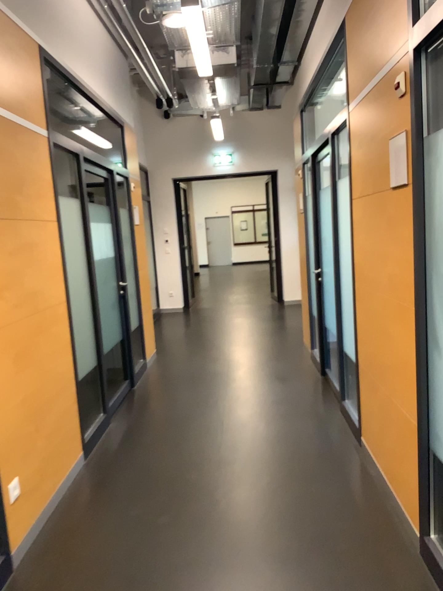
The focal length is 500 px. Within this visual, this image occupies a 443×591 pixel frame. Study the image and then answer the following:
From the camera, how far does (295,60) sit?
15.0 ft

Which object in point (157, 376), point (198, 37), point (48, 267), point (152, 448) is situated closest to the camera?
point (48, 267)

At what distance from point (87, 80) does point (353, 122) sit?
2222 mm

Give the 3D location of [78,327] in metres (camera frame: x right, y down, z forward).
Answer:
(-1.01, 0.24, 3.48)

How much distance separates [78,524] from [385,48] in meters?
2.70

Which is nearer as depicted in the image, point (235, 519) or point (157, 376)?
point (235, 519)

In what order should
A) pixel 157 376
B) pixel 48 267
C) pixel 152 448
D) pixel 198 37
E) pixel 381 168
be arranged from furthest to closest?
pixel 157 376, pixel 198 37, pixel 152 448, pixel 48 267, pixel 381 168

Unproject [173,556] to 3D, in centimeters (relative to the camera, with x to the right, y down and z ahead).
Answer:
(-22, 119, 224)

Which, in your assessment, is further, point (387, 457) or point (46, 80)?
point (46, 80)

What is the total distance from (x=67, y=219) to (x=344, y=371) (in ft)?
8.00

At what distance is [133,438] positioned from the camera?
3.56m

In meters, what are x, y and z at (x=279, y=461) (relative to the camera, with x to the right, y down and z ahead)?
(0.35, 1.04, 3.06)

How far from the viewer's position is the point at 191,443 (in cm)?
341

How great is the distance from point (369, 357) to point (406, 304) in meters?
0.78

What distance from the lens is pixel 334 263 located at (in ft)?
11.9

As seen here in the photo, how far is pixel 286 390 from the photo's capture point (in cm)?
438

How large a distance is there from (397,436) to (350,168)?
1562 mm

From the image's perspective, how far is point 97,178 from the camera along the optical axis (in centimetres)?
402

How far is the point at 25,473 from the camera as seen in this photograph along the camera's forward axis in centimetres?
242

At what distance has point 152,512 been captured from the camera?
2.61 metres

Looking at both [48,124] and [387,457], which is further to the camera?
[48,124]

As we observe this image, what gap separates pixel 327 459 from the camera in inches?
120

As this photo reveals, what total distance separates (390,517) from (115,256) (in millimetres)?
3193
